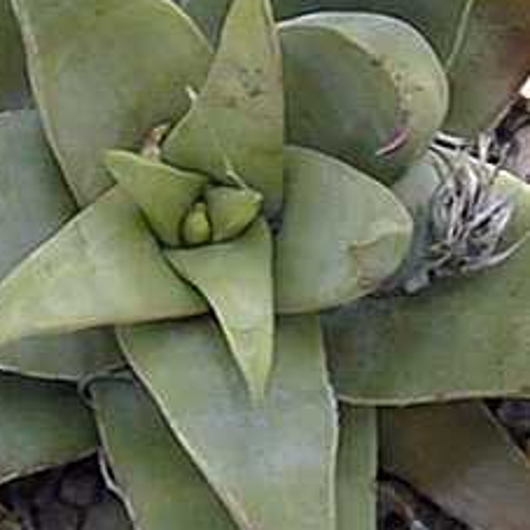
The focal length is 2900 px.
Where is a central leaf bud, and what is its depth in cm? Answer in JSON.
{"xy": [220, 215], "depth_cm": 118.2}
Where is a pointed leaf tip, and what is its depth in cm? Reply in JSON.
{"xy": [239, 101], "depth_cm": 115.0}
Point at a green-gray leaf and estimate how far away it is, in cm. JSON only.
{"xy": [257, 451], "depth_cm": 113.6}
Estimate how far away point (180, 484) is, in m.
1.214
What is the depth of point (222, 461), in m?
1.130
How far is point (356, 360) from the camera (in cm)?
122.9
